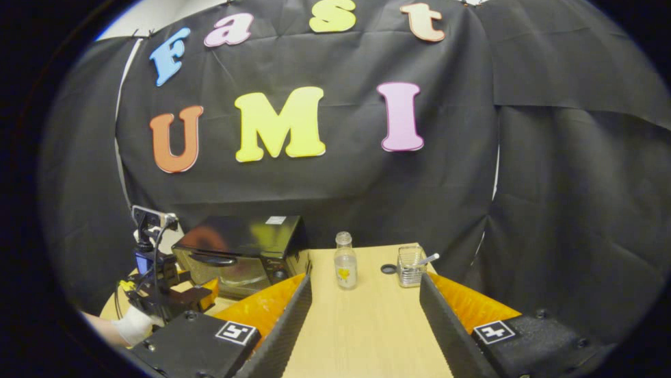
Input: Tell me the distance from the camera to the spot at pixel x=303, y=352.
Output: 34.4cm.
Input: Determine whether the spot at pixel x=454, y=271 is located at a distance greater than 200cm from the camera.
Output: Nope.
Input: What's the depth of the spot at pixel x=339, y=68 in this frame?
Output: 72.5cm.
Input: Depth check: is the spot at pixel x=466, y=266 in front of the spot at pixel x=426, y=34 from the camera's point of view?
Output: Nope.
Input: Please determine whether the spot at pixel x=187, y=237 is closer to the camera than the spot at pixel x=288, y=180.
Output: Yep.
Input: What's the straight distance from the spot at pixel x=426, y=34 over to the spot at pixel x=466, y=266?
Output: 126.3cm.
